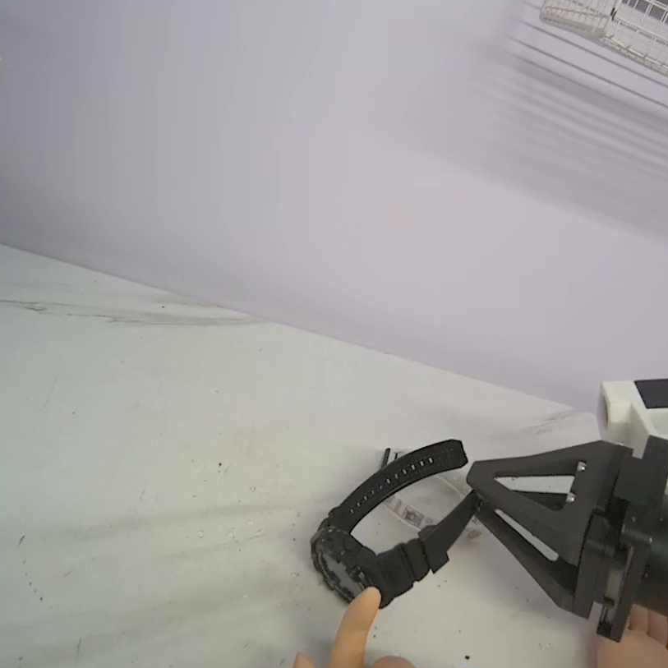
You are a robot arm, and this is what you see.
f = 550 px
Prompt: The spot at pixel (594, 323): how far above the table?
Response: 9.3 cm

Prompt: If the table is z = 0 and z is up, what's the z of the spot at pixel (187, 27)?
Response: 21.9 cm

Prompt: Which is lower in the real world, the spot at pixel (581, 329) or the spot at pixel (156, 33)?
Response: The spot at pixel (581, 329)

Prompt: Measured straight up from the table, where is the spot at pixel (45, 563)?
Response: 0.0 cm

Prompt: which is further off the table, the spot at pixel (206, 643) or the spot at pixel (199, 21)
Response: The spot at pixel (199, 21)

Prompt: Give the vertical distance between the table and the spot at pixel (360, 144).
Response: 18.0 cm

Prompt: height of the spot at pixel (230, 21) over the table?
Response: 23.4 cm

